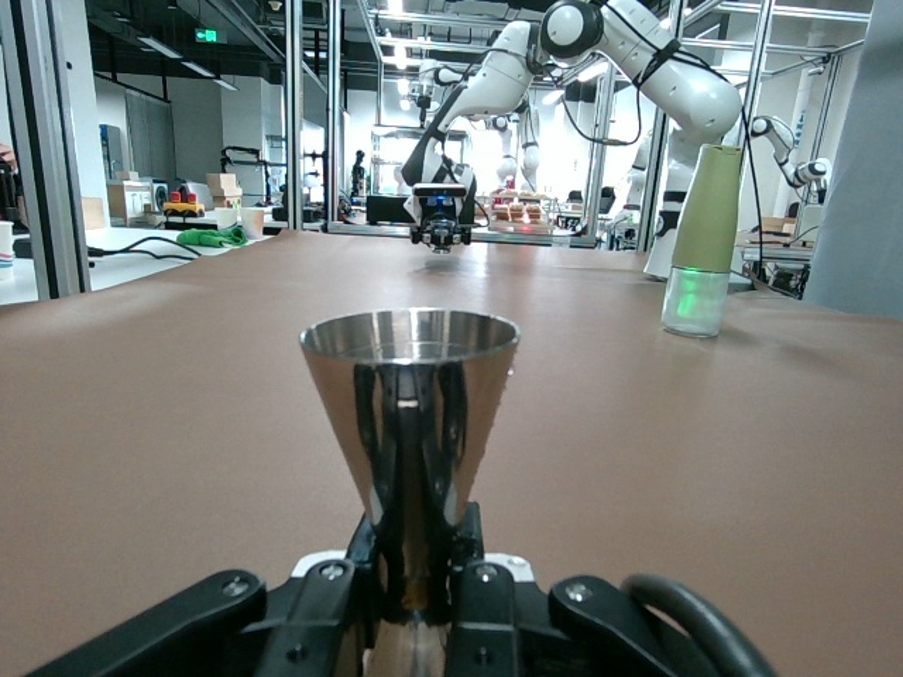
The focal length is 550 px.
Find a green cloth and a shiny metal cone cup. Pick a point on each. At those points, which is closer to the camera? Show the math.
Green cloth: pixel (233, 236), depth ≈ 146.8 cm
Shiny metal cone cup: pixel (409, 380), depth ≈ 10.1 cm
Compare the depths: 10.1 < 146.8
Closer to the camera: shiny metal cone cup
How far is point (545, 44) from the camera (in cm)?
102.5
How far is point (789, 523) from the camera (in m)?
0.285
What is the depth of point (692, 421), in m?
0.417
